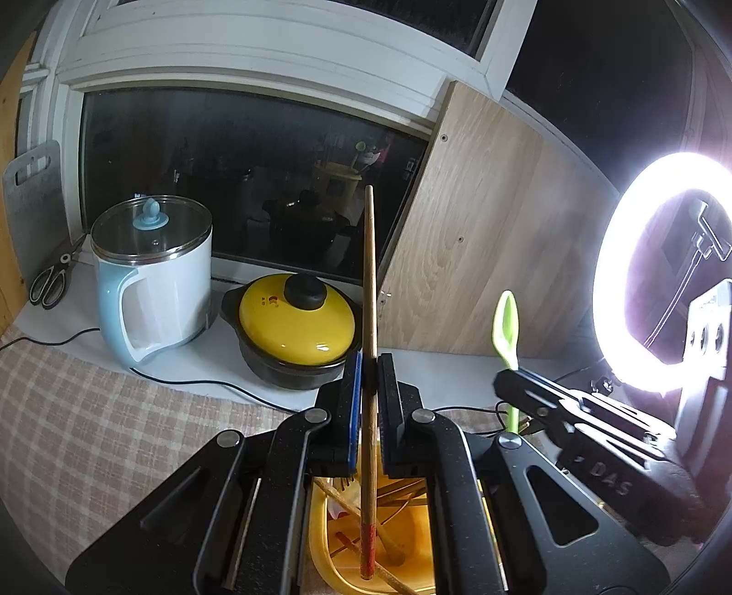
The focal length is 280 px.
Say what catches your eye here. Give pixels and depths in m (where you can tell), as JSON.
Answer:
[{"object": "yellow utensil holder", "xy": [338, 567]}, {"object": "white electric kettle", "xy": [153, 279], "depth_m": 0.226}, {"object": "wooden chopstick", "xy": [369, 320], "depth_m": 0.130}, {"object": "yellow-lidded clay pot", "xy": [295, 329], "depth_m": 0.292}]

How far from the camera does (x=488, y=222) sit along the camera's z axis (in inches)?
14.72

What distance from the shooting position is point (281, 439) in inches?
2.59

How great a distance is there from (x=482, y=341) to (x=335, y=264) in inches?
12.34

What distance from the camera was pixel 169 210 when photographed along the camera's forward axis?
0.285m

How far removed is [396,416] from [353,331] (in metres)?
0.269

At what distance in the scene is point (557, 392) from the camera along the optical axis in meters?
0.118

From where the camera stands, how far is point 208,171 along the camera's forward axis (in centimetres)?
36.3

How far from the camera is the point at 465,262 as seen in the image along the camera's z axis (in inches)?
15.73

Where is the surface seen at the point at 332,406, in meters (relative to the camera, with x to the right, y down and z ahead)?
(-0.011, 0.038, 0.085)

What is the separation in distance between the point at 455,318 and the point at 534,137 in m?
0.318

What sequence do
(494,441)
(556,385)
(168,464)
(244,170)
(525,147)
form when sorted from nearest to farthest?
(494,441) < (556,385) < (168,464) < (525,147) < (244,170)

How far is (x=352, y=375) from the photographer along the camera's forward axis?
0.098 metres

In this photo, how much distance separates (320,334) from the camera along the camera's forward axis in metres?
0.304

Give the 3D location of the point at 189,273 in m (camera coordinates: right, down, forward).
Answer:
(-0.198, -0.017, 0.269)

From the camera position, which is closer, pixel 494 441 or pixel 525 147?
pixel 494 441

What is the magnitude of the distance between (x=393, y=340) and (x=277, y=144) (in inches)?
13.94
